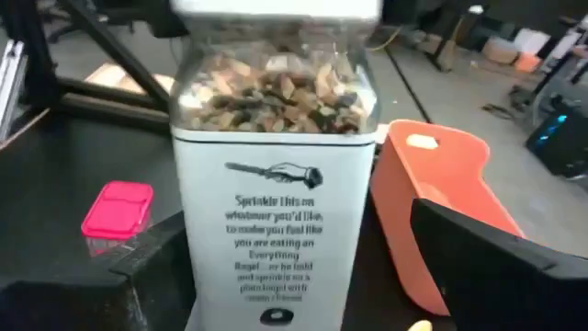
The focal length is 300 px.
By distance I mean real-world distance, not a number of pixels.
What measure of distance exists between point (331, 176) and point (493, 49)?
225.76 inches

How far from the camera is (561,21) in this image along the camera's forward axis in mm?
3760

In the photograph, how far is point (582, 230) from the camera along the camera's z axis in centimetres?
210.3

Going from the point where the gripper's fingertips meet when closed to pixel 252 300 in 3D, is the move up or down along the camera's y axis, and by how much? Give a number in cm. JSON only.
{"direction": "down", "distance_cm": 1.7}

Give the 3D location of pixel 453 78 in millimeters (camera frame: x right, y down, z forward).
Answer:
(2231, -1162, 4089)

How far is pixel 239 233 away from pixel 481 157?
0.538 m

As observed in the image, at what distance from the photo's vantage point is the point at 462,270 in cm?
8.0

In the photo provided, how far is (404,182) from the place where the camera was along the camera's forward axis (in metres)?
0.402

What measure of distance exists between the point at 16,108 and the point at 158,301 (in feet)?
1.739

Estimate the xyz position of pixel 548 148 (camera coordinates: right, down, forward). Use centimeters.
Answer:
(238.7, -13.4, 274.7)

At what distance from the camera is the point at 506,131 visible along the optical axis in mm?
3141

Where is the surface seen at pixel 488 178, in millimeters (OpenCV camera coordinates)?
(1546, 125, 2328)

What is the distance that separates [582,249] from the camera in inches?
76.08

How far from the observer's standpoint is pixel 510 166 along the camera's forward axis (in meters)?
2.577

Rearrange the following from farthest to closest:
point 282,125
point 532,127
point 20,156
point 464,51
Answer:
point 464,51, point 532,127, point 20,156, point 282,125

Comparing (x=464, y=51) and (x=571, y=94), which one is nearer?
(x=571, y=94)

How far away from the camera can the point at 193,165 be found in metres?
0.063

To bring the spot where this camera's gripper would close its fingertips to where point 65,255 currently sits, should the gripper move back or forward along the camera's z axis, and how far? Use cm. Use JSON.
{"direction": "forward", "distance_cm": 20.9}

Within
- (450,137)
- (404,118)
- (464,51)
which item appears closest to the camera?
(450,137)

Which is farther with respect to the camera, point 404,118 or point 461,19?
point 461,19

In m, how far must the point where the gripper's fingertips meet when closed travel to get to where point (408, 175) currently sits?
0.318

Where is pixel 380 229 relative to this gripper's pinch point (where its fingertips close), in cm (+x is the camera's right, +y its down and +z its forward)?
(12.6, 8.3, 34.9)

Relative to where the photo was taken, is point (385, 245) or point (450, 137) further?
point (450, 137)

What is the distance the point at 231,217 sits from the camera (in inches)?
2.66

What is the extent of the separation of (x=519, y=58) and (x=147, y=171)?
5.677 meters

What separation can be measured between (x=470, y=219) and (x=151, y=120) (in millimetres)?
517

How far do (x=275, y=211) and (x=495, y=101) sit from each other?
4.588 meters
